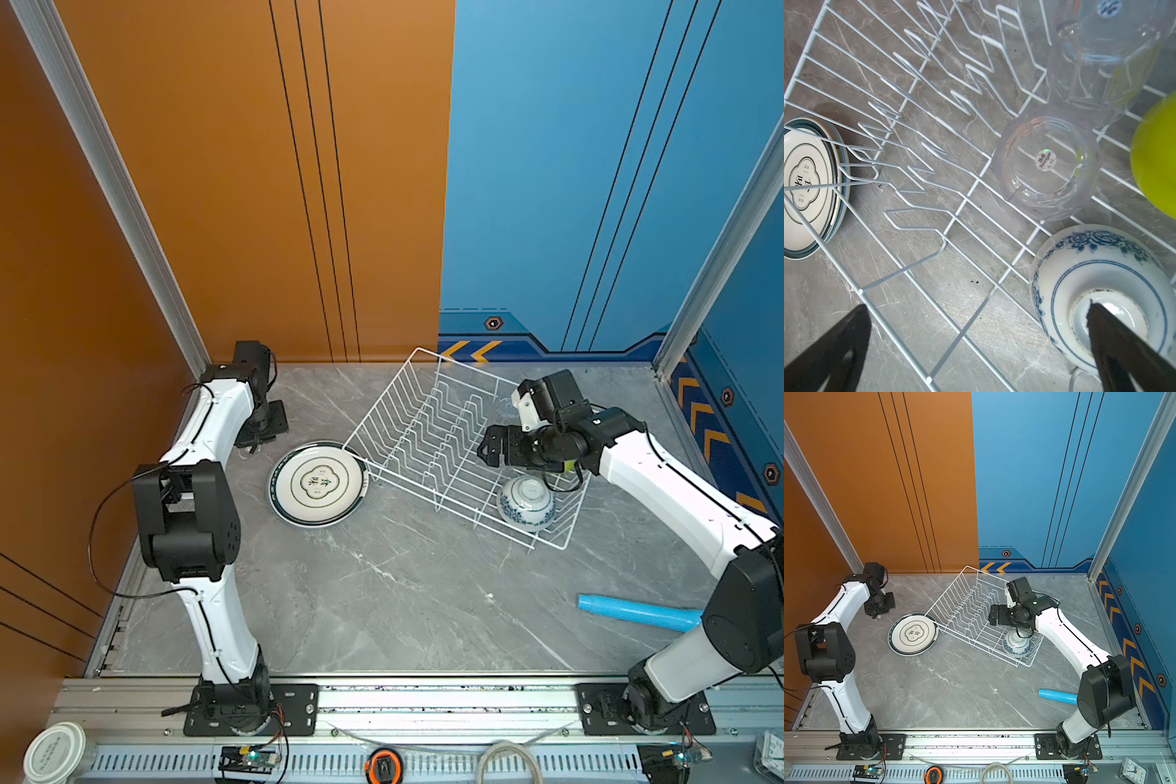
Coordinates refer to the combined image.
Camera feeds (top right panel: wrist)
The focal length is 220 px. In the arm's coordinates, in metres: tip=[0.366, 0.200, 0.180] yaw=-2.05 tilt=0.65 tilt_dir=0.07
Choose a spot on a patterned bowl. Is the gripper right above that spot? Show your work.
Patterned bowl: pixel (1103, 288)
Going straight down, the gripper lands at: (1027, 252)
Offset right in the picture: about 0.061 m
Offset up in the picture: about -0.008 m
Picture right, in the arm's axes = (cos(yaw), sin(yaw)) = (cos(-2.05), sin(-2.05)) = (-0.461, -0.887)
Picture up, in the arm's axes = (-sin(yaw), cos(yaw)) = (0.887, -0.461)
Move = offset right * picture right + offset up * picture up = 0.061 * (-0.461, -0.887) + (-0.008) * (0.887, -0.461) = (-0.035, -0.050) m
New position = tip + move = (0.366, 0.200) + (-0.035, -0.050) = (0.331, 0.150) m
Length of the move = sqrt((-0.035)^2 + (-0.050)^2) = 0.061 m
Lined up (within 0.02 m)? 0.061 >= 0.02, so no
